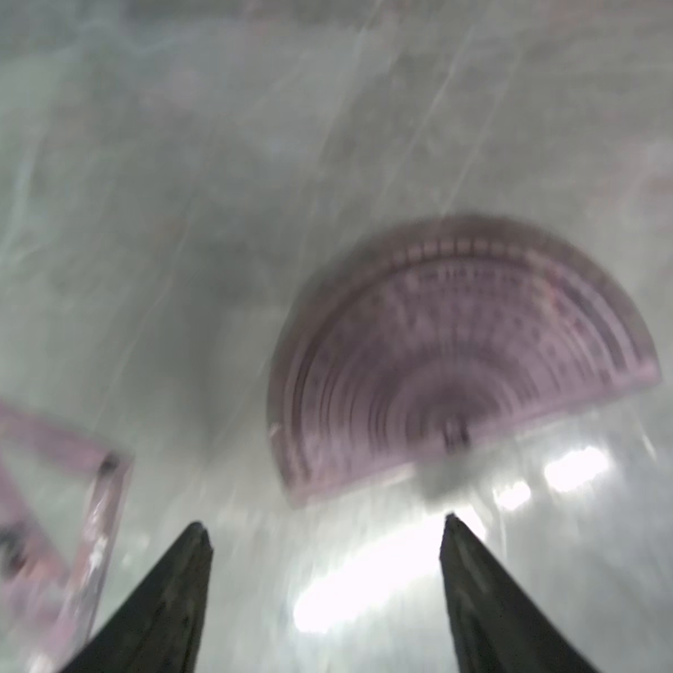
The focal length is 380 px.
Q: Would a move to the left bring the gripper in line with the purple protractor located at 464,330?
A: No.
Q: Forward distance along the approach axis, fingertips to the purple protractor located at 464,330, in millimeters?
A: Around 28 millimeters.
